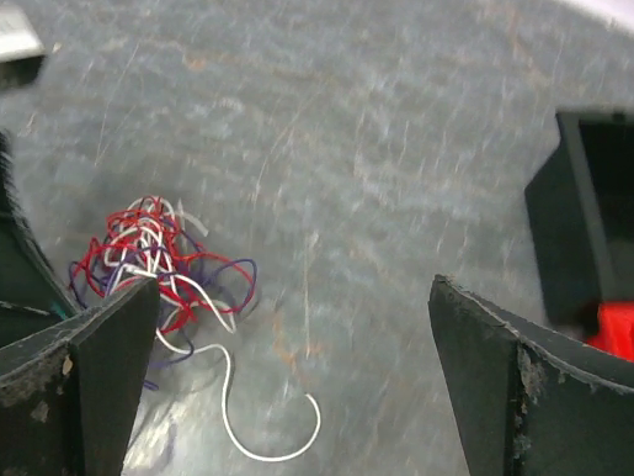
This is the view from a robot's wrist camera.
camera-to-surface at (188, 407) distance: 282 mm
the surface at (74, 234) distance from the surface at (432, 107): 286 mm
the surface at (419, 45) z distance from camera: 414 mm
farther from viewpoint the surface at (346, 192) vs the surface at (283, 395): The surface at (346, 192)
